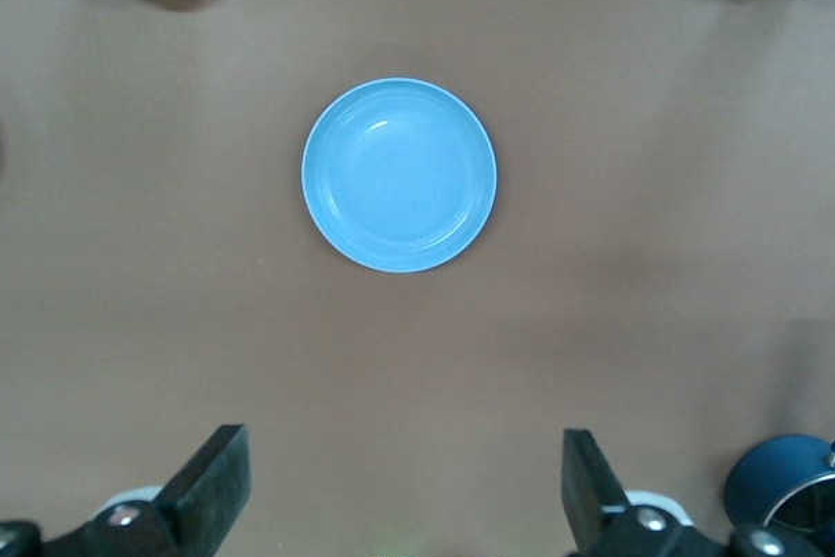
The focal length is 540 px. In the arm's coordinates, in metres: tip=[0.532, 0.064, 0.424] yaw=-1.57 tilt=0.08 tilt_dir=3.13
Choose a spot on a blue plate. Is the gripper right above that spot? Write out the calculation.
Blue plate: pixel (397, 167)
Where the gripper would land: (431, 225)
Error right in the image ~ -0.036 m
Error up in the image ~ 0.061 m
Image right, in the arm's axes = (cos(yaw), sin(yaw)) = (cos(-1.57), sin(-1.57)) = (0.001, -1.000)
Image up, in the arm's axes = (-sin(yaw), cos(yaw)) = (1.000, 0.001)
Move = error right * image right + error up * image up = -0.036 * (0.001, -1.000) + 0.061 * (1.000, 0.001) = (0.061, 0.036) m
Target = tip + move = (0.532, 0.064) + (0.061, 0.036) = (0.593, 0.100) m
Length of the move = sqrt(0.061**2 + 0.036**2) = 0.071 m
Lined up (within 0.02 m)? 0.071 >= 0.02, so no
